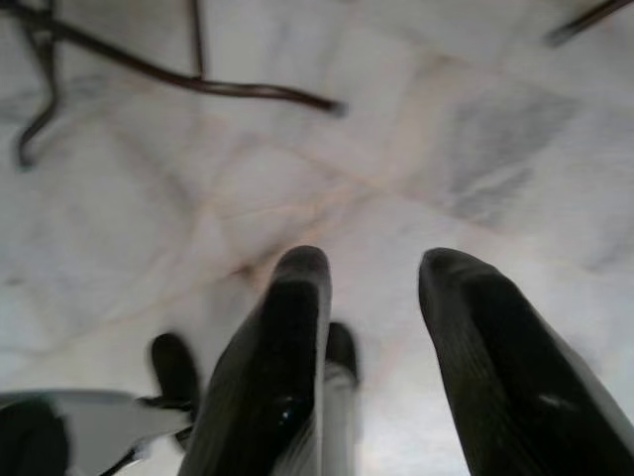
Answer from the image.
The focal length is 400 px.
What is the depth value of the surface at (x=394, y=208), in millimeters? 652mm
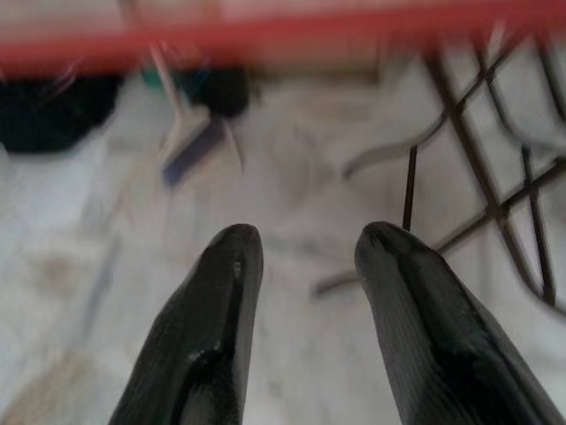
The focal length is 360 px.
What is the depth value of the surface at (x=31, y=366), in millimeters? 876mm
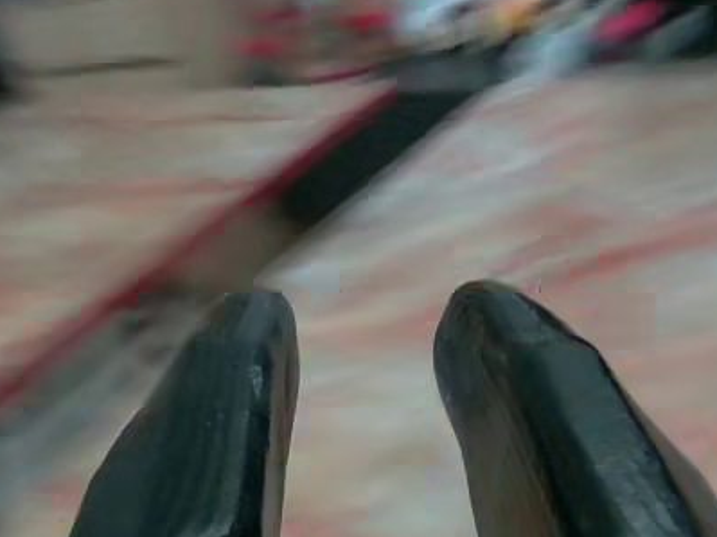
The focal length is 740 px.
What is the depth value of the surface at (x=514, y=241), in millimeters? 540mm
